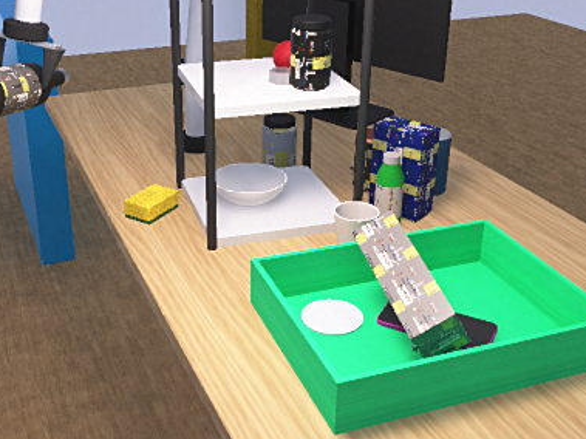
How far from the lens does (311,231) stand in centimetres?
138.5

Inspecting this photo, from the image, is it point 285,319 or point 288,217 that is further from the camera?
point 288,217

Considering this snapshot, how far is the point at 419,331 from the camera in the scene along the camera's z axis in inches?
39.68

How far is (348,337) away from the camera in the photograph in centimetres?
111.0

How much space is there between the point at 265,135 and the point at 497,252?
558mm

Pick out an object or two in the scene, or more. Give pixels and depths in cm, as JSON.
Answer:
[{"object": "box", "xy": [410, 288], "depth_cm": 105.0}, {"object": "jar", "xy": [279, 139], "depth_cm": 159.8}]

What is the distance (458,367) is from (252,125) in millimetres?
1035

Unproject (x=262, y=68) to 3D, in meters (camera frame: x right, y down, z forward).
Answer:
(-0.056, -0.274, 1.429)

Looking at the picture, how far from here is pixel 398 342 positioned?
110.4cm

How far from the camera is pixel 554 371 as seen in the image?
40.89 inches

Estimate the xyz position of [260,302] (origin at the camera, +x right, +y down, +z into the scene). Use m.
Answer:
(-0.047, 0.118, 1.140)

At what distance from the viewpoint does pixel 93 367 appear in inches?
96.74

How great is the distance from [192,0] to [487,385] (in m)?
0.991

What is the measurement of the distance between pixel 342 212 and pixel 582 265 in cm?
39.8

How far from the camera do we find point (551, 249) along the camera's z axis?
1362mm

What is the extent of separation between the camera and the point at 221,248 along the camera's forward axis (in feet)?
4.385

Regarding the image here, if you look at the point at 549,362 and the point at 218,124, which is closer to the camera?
the point at 549,362
